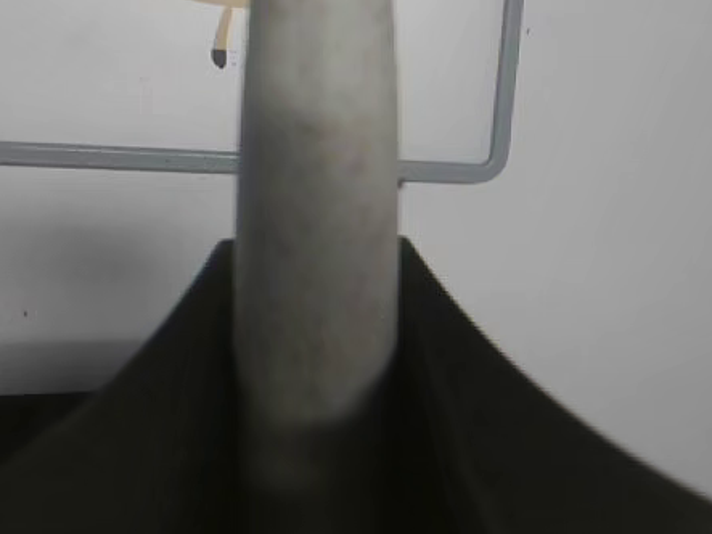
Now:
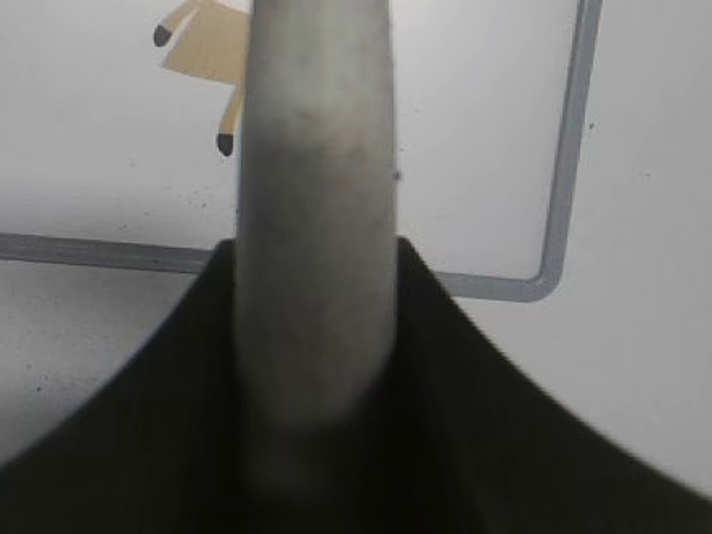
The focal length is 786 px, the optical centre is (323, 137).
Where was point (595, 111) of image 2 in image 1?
[531, 17]
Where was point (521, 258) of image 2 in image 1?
[473, 145]
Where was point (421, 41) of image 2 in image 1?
out of view
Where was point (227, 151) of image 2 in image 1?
[221, 64]
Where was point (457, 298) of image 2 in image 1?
[421, 181]
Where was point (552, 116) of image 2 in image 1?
[494, 22]
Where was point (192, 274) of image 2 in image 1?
[196, 172]
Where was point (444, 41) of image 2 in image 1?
out of view
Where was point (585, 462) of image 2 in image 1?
on the gripper
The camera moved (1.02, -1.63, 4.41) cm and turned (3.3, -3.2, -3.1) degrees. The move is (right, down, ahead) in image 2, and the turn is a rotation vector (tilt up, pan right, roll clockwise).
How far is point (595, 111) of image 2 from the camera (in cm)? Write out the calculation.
Same point in image 1: (531, 17)
Lens distortion: small
With the camera's turn undone = (531, 17) rotated by (-3.3, 3.2, 3.1) degrees = (582, 74)
Parallax in y = 74 - 111 = -37 px
Pixels from centre = 74 - 137 = -63 px
Depth = (focal length · move down - pixels from centre · move ahead) / parallax = (786 · (-1.63) - (-63) · 4.41) / (-37) = (-1281.18 - (-277.83)) / (-37) = -1003.35 / (-37) = 27.1 cm
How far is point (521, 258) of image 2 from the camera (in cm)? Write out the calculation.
Same point in image 1: (473, 145)
Lens distortion: small
With the camera's turn undone = (473, 145) rotated by (-3.3, 3.2, 3.1) degrees = (518, 200)
Parallax in y = 200 - 258 = -58 px
Pixels from centre = 200 - 137 = 63 px
Depth = (focal length · move down - pixels from centre · move ahead) / parallax = (786 · (-1.63) - 63 · 4.41) / (-58) = (-1281.18 - 277.83) / (-58) = -1559.01 / (-58) = 26.9 cm
